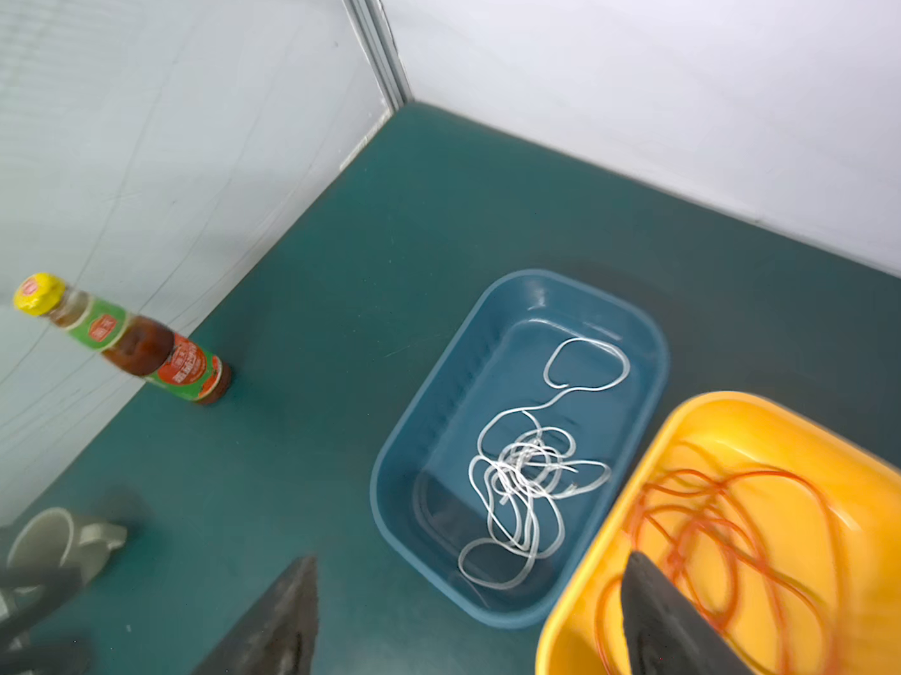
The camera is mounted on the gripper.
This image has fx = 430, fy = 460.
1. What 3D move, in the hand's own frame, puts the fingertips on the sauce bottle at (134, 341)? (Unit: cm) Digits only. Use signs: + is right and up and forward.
(-30.0, -9.0, 28.5)
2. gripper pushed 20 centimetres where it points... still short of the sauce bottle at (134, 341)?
yep
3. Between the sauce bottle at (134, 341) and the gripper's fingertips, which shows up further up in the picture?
the sauce bottle at (134, 341)
